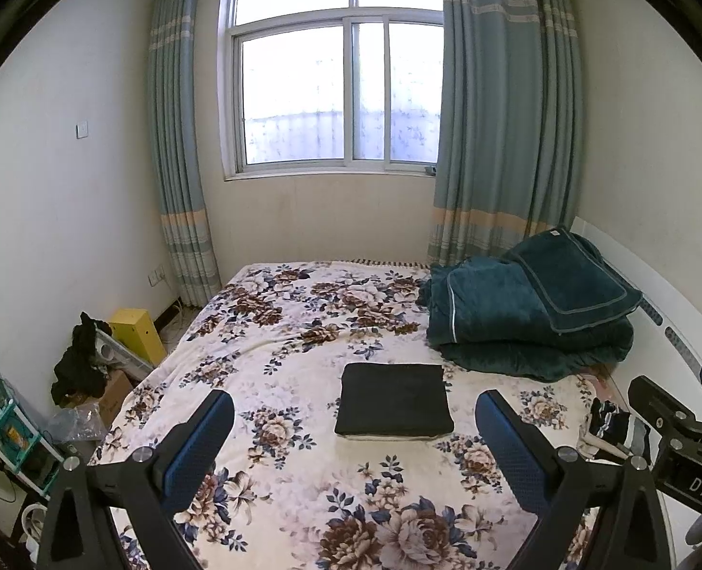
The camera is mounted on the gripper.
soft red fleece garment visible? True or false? false
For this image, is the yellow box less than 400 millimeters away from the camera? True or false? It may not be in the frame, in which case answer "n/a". false
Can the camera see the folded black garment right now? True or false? true
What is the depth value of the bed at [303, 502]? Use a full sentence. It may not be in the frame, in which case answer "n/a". Looking through the camera, the bed at [303, 502] is about 441 millimeters away.
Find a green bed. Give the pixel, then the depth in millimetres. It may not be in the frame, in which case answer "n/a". n/a
